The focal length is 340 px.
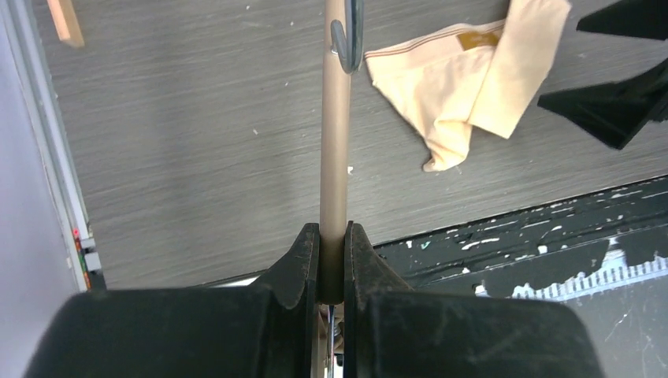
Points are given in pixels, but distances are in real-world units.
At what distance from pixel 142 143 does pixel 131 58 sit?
0.333ft

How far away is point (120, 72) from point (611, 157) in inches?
24.72

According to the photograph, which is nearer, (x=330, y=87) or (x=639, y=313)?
(x=330, y=87)

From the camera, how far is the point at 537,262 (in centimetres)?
43.7

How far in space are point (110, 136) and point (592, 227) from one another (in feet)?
2.037

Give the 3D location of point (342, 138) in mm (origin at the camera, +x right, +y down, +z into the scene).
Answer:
(3, -18, 119)

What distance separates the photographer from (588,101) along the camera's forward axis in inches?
11.05

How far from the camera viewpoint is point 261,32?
409 mm

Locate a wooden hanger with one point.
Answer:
(335,118)

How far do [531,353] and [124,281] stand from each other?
478 mm

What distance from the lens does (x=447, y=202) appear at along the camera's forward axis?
1.417ft

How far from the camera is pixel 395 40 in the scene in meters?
0.418

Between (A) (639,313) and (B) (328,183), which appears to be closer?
(B) (328,183)

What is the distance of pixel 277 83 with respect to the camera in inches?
16.26

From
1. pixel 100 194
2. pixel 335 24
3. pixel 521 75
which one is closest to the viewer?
pixel 335 24

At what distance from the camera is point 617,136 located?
0.286 m

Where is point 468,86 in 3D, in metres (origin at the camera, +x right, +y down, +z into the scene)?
(0.151, -0.118, 0.381)

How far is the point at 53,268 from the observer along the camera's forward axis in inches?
16.72
